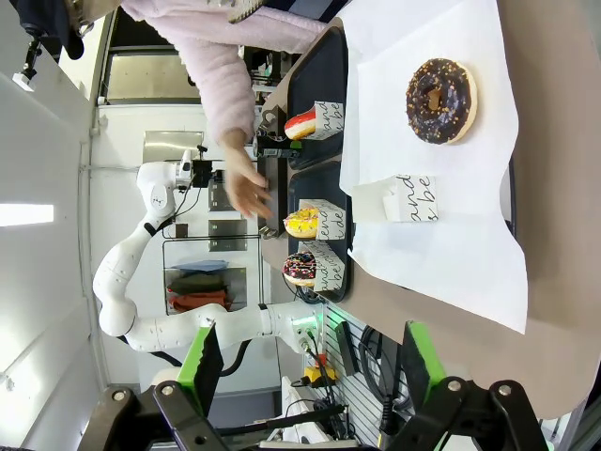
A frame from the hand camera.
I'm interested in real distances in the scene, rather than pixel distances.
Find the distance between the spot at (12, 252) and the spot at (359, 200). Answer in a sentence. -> I get 241.7 cm.
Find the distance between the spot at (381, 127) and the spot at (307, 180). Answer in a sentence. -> I get 34.1 cm.
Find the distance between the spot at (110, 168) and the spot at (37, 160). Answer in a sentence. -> I get 123.6 cm.
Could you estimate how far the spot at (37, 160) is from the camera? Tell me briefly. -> Around 197.9 cm.
